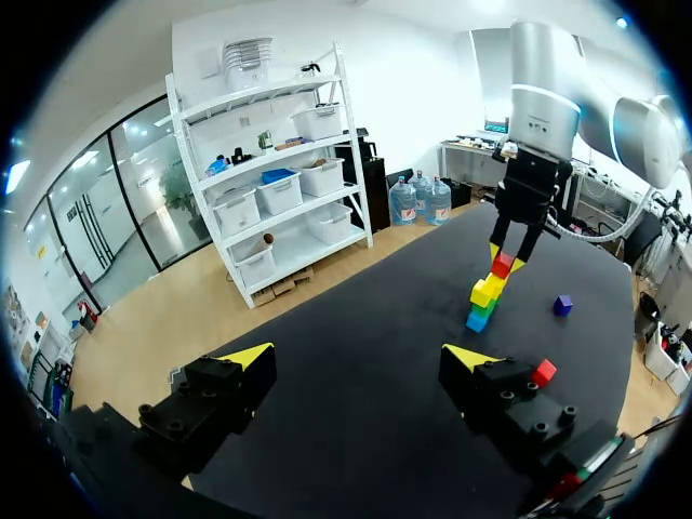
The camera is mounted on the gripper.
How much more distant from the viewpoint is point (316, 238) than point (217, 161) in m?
0.76 m.
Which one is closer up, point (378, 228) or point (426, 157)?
Point (378, 228).
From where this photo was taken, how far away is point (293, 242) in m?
1.84 m.
